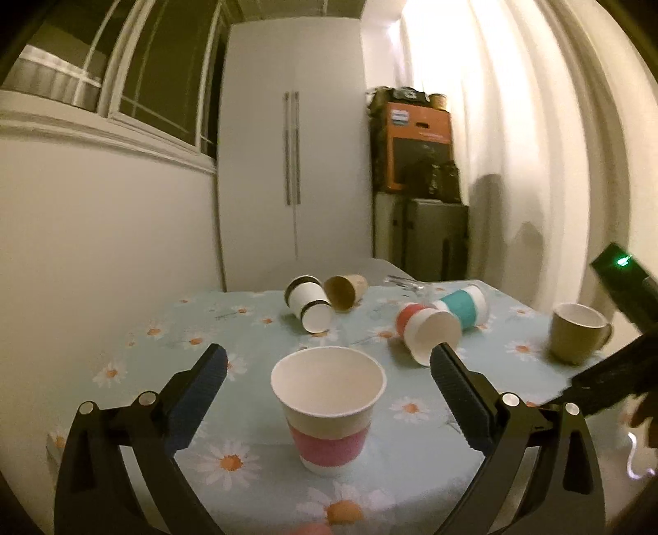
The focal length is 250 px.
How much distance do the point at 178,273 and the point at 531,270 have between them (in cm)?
159.7

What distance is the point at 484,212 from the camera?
1016mm

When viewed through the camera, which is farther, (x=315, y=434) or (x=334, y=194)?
(x=334, y=194)

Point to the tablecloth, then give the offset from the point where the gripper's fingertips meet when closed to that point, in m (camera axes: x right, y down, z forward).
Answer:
(255, 329), offset (-0.126, 0.057, 0.279)

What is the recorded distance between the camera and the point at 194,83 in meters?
1.006

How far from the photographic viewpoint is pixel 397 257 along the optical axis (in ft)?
4.491

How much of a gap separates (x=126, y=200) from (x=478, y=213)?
1.475 meters

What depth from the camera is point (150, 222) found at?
0.811m

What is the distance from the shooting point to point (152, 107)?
0.710 meters

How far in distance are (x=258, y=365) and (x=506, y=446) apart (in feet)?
1.021

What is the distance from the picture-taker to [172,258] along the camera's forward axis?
1.002 meters

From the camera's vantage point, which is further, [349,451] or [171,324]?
[171,324]

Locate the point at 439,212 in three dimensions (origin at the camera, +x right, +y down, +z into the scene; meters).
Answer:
(0.532, -0.307, 1.130)

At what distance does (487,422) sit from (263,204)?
164.1 centimetres

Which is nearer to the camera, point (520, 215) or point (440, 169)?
point (520, 215)

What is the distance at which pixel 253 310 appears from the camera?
489mm

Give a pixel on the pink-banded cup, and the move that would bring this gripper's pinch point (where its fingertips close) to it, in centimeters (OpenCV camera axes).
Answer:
(328, 416), offset (-0.1, 4.2, -0.7)

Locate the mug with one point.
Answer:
[578, 331]

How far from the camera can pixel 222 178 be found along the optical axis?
1475 mm

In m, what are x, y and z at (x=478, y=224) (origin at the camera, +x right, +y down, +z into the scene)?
(0.708, -0.242, 1.053)
